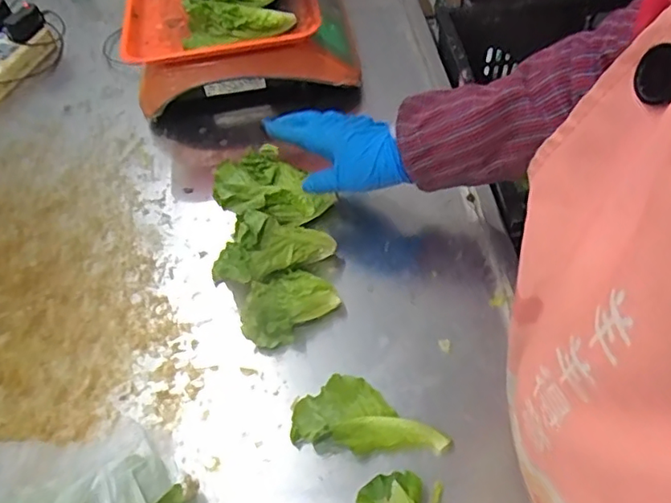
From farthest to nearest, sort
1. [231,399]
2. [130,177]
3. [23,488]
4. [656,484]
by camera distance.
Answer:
[130,177]
[231,399]
[23,488]
[656,484]

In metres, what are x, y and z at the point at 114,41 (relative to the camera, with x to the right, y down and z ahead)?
(-0.336, -0.321, 0.882)

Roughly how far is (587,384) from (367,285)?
15.57 inches

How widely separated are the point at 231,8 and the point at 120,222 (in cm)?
27.9

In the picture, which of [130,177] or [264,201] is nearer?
[264,201]

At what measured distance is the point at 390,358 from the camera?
0.545 m

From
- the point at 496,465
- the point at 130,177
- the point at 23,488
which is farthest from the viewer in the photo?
the point at 130,177

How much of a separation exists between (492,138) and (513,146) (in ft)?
0.066

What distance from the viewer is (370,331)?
1.859 feet

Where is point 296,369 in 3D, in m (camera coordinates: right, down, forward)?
(-0.037, 0.114, 0.551)

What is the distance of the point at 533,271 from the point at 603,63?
20.4 cm

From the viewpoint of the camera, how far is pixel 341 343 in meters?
0.562

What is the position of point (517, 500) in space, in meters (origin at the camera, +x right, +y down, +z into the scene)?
(0.151, 0.207, 0.469)

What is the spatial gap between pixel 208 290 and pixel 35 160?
13.06 inches

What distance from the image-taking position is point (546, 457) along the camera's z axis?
0.275m

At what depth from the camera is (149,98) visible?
0.730 metres

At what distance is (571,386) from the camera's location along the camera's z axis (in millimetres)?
230

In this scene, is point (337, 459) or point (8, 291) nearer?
point (337, 459)

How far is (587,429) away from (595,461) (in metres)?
0.015

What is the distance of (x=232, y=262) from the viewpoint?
1.947 ft

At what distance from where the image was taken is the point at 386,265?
0.628 metres

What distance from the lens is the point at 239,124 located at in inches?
31.77

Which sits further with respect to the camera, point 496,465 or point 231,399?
point 231,399
